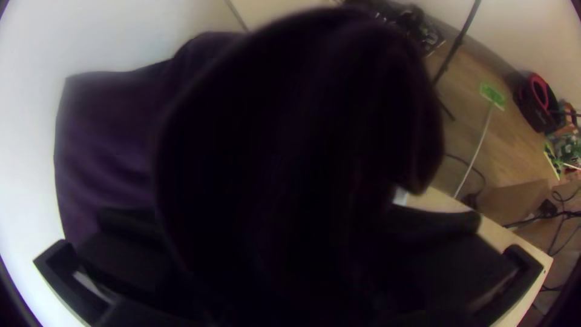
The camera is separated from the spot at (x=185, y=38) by 474 mm.
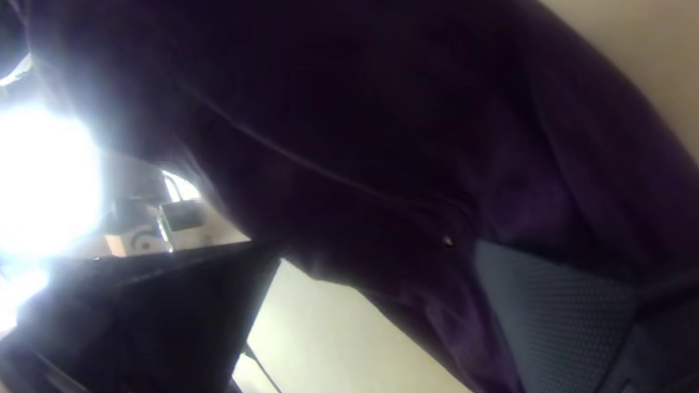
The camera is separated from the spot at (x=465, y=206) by 106 mm.
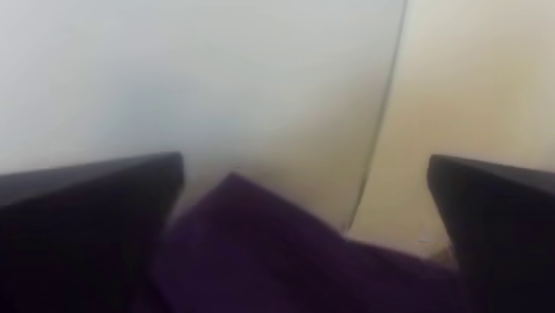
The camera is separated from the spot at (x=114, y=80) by 430 mm.
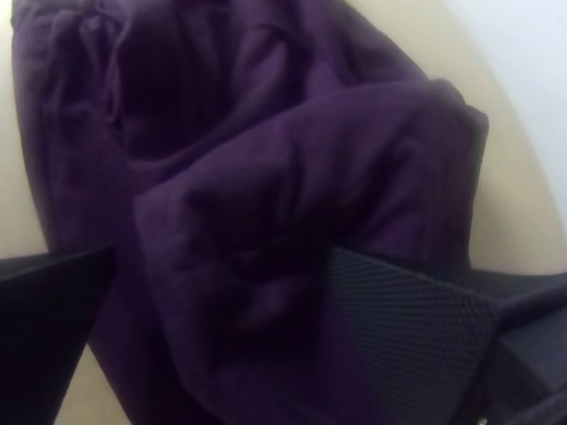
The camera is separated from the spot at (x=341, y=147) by 115 mm.
